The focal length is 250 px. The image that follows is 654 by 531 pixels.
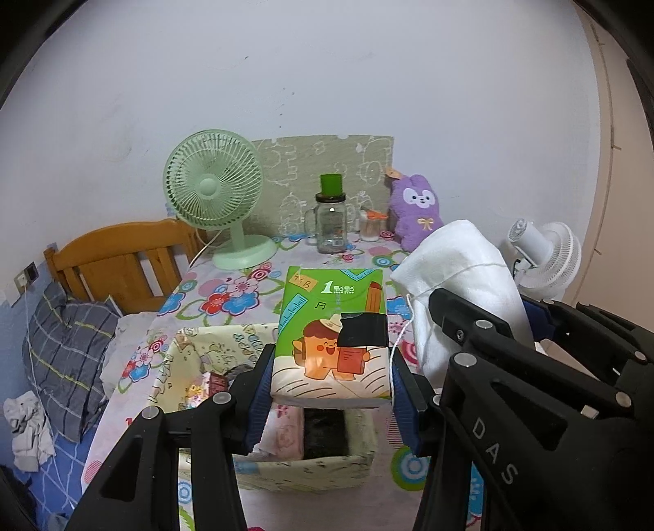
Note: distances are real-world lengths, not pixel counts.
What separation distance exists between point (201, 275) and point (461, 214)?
2.564 feet

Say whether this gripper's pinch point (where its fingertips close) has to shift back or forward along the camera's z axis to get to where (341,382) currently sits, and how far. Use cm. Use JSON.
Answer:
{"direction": "back", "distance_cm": 3.4}

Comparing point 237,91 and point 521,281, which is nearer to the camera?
point 237,91

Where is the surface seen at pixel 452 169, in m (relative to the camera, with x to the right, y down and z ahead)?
(0.369, -0.349, 0.635)

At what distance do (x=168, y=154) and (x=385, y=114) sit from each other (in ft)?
2.037

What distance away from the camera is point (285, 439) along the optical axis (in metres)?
0.215

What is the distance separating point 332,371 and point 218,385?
17.6 cm

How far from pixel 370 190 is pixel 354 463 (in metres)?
0.665

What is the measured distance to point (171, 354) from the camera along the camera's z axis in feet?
0.722

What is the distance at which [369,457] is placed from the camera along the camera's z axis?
13.9cm

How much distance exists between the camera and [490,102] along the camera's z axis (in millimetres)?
505

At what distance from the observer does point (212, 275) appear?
54.2 cm

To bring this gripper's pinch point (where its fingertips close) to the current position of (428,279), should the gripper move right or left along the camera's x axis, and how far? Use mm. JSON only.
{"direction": "right", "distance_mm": 53}

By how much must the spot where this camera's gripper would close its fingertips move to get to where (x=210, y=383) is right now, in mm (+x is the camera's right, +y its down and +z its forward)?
(-117, 62, 85)

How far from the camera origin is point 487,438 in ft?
0.131

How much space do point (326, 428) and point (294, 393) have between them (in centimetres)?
15.6

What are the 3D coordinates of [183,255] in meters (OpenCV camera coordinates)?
(-0.475, -0.097, 0.718)

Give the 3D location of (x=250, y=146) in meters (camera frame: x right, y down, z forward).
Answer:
(-0.150, -0.264, 0.406)

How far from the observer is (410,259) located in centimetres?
13.2

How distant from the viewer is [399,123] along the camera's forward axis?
0.562m

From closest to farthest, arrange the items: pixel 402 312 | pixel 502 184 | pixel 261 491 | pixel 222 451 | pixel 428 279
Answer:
pixel 222 451 < pixel 428 279 < pixel 261 491 < pixel 402 312 < pixel 502 184

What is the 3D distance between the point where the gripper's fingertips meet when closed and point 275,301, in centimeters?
33.9

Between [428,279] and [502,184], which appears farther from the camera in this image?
[502,184]

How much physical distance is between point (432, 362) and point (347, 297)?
0.189 ft

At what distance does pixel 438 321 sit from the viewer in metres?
0.118

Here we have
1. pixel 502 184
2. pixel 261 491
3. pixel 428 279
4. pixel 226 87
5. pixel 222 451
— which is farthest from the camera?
pixel 502 184

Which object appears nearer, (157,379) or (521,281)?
(157,379)
